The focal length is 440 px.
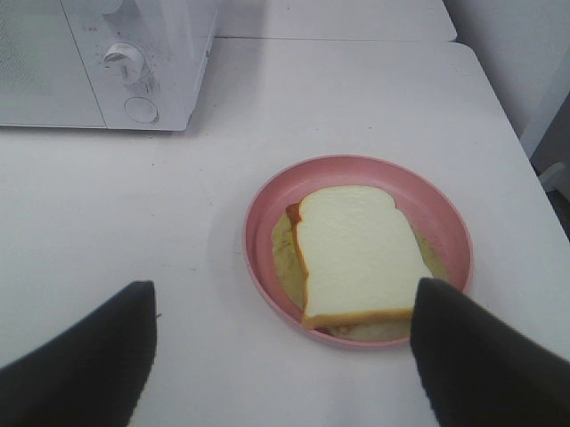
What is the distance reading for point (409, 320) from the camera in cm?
35.4

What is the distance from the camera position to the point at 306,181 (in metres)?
0.470

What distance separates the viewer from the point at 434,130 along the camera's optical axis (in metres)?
0.552

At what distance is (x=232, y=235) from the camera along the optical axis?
0.441 m

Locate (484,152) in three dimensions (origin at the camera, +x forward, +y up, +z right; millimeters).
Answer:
(527, 51, 235)

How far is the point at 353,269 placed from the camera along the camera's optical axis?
1.176 feet

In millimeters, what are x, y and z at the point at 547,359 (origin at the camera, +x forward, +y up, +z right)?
(79, -29, 46)

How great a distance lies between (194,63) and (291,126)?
141 mm

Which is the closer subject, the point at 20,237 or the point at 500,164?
the point at 20,237

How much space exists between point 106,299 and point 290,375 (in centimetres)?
17.5

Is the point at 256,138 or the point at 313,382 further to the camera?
the point at 256,138

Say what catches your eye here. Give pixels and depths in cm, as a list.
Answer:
- sandwich (356,253): 36.8 cm
- pink plate (268,200): 44.5 cm

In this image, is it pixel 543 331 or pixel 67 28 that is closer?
pixel 543 331

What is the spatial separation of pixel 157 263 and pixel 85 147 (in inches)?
7.84

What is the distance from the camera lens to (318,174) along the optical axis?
0.474 meters

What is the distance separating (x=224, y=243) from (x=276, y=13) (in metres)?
0.474

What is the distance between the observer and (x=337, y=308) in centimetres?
33.6

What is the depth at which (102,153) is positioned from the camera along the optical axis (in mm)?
520
